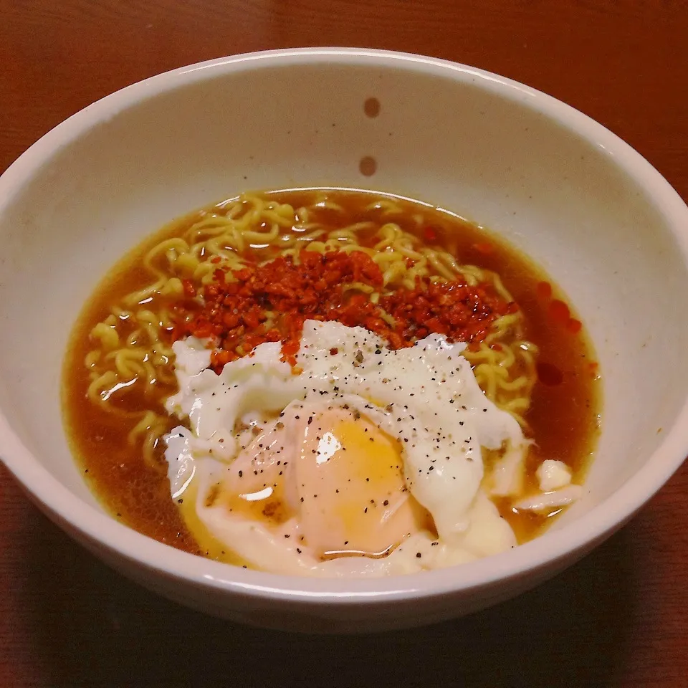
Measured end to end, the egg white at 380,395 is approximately 101 millimetres.
